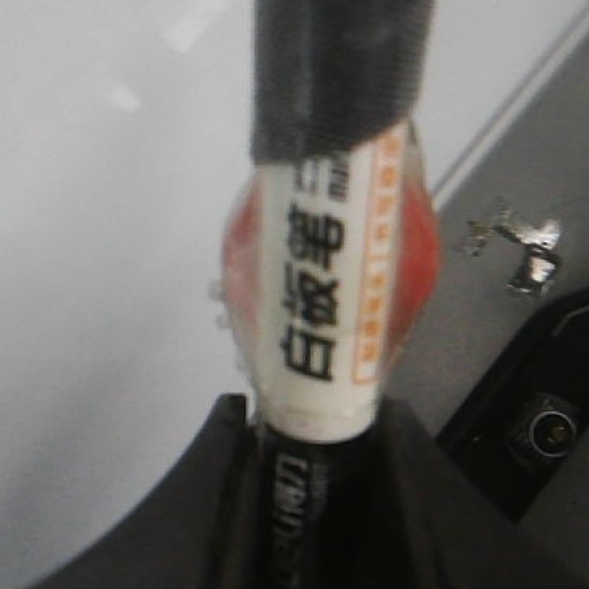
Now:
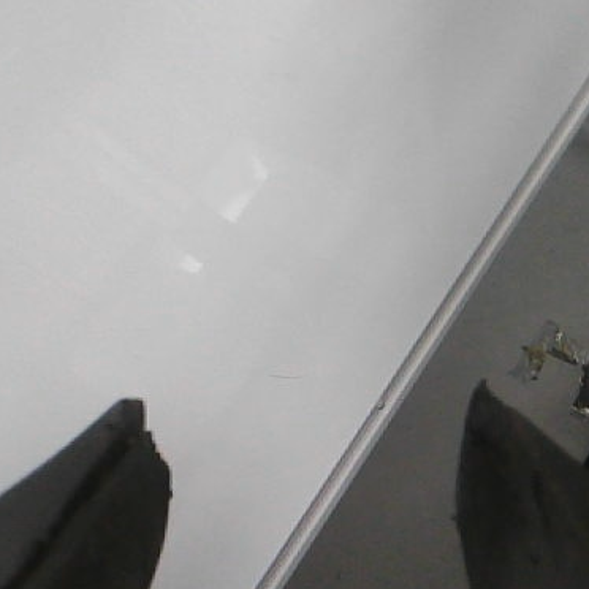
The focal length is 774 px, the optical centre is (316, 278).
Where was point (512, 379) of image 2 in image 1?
[453, 253]
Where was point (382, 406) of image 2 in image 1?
hidden
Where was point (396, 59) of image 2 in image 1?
out of view
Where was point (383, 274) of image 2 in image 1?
hidden
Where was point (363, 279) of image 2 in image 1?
hidden
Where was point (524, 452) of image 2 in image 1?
on the gripper
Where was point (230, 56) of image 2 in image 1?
out of view
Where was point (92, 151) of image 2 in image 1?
out of view
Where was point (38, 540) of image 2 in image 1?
on the gripper
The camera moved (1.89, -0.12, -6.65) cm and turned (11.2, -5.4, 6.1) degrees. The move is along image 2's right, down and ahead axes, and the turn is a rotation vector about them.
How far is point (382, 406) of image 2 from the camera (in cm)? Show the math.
In image 1: hidden, so can't triangulate
Depth by eye ≈ 43.4 cm
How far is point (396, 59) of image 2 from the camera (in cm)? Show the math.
In image 1: out of view, so can't triangulate
Depth by eye ≈ 36.2 cm
